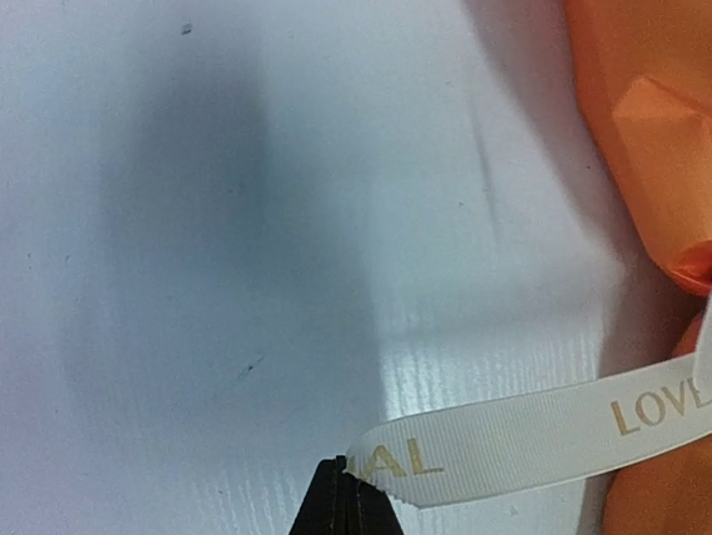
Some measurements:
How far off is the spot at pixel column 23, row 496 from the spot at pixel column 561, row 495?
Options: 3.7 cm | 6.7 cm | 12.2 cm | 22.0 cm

22.0 cm

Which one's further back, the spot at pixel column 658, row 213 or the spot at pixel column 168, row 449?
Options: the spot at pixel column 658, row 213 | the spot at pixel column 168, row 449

the spot at pixel column 168, row 449

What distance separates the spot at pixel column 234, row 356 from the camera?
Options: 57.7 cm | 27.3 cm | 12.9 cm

12.9 cm

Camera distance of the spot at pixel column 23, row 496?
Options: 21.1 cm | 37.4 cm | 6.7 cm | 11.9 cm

11.9 cm

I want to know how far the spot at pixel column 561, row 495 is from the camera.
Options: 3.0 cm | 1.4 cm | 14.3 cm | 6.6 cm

14.3 cm

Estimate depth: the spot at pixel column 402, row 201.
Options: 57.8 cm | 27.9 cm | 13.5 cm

13.5 cm

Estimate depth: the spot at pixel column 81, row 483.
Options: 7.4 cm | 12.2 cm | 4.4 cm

12.2 cm

